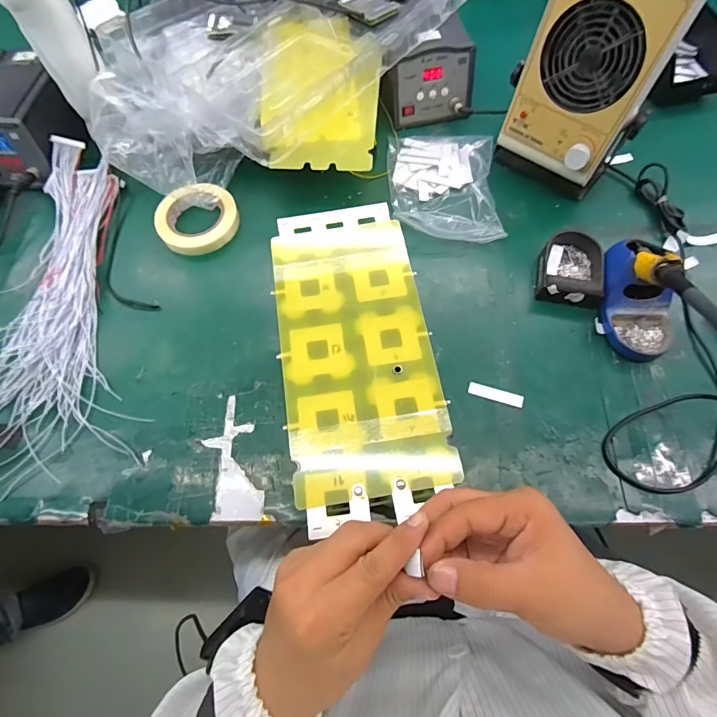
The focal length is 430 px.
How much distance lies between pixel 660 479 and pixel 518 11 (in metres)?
0.949

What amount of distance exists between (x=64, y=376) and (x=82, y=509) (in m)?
0.168

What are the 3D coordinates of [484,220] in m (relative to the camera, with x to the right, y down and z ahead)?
(0.180, -0.196, 0.607)

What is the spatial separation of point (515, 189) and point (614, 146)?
0.131m

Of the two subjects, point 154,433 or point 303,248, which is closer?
point 303,248

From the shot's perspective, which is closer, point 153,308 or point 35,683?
point 153,308

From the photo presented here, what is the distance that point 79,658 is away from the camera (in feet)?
3.289

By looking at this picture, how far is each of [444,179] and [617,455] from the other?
44.3cm

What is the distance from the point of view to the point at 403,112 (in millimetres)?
675

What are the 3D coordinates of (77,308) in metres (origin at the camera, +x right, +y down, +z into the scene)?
(-0.372, -0.067, 0.566)

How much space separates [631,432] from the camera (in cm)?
48.9

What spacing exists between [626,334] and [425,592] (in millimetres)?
439

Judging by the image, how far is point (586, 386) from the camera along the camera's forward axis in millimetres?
515

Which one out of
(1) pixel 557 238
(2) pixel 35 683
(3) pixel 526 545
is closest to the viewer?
(3) pixel 526 545

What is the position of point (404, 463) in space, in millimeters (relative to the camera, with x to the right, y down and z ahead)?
(38, 87, 353)

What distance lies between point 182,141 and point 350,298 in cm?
37.0

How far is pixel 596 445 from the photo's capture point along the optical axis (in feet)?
1.596

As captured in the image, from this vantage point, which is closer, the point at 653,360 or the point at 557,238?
the point at 653,360

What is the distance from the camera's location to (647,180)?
1.964 ft

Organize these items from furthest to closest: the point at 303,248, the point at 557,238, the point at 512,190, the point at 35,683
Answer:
1. the point at 35,683
2. the point at 512,190
3. the point at 557,238
4. the point at 303,248

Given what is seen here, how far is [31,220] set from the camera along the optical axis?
0.646m

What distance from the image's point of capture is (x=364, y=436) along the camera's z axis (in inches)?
14.24

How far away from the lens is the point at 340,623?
8.97 inches
